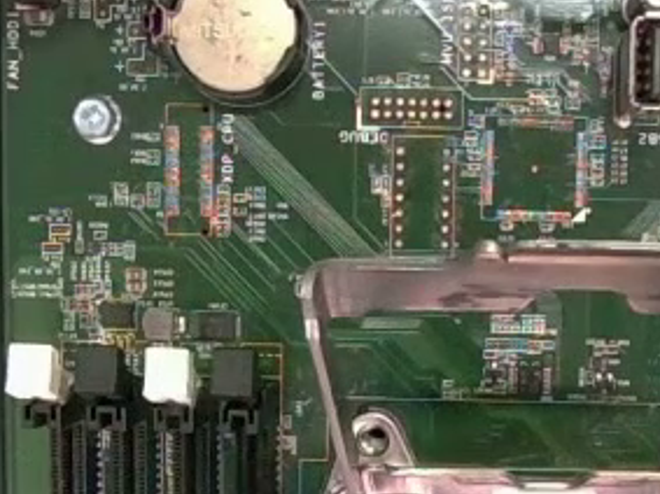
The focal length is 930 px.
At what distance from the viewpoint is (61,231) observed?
16.4 cm

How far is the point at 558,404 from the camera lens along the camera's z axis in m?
0.150

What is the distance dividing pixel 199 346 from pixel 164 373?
18 mm

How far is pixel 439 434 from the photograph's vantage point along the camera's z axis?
0.153 metres

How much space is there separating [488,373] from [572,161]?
0.038m

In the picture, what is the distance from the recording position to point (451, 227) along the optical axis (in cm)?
15.4

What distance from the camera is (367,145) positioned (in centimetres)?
15.6

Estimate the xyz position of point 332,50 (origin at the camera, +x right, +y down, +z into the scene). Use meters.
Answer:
(0.001, -0.032, 0.157)

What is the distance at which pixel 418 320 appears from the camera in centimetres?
15.4

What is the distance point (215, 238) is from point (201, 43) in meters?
0.031

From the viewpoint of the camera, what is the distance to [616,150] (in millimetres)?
150

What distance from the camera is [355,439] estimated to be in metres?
0.155

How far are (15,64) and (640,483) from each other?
12.4 centimetres

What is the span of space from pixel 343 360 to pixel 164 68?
56 mm

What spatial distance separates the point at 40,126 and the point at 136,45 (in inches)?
0.82

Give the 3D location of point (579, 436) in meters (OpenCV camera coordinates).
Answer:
(0.042, 0.032, 0.150)

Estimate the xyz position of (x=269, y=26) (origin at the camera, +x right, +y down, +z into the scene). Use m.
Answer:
(-0.009, -0.035, 0.153)

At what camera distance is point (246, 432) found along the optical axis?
15.4cm

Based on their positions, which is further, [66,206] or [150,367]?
[66,206]
